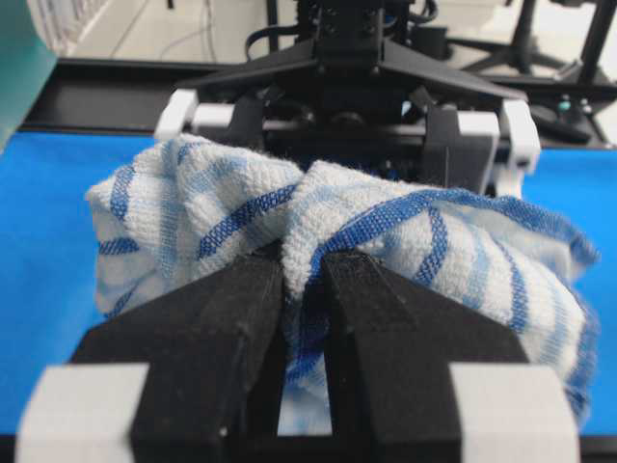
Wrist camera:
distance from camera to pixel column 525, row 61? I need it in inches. about 88.2in
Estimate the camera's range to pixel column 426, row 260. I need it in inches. about 4.8in
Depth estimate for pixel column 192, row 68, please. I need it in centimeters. about 83.0cm
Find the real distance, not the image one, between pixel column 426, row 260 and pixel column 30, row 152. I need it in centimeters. about 64.6cm
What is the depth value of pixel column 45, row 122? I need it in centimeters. about 73.2cm
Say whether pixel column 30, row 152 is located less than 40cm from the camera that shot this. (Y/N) N
